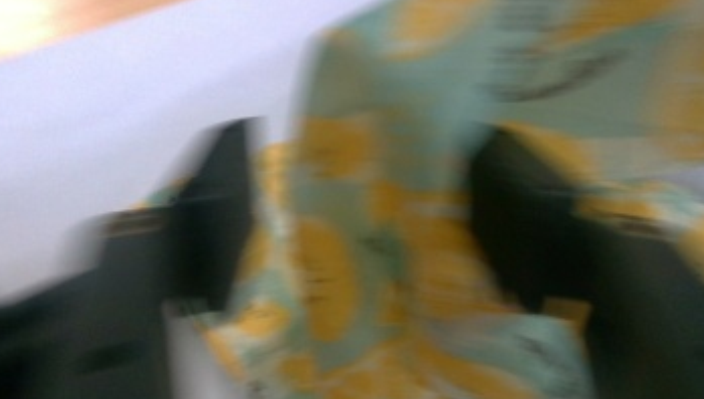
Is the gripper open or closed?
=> Open
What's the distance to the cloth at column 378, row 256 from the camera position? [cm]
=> 10.7 cm.
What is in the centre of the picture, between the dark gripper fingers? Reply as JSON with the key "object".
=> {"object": "patterned cloth"}
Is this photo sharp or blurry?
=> Blurry
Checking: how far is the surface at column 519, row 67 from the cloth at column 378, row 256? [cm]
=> 5.5 cm.
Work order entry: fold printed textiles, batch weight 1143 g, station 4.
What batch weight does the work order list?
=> 1143 g
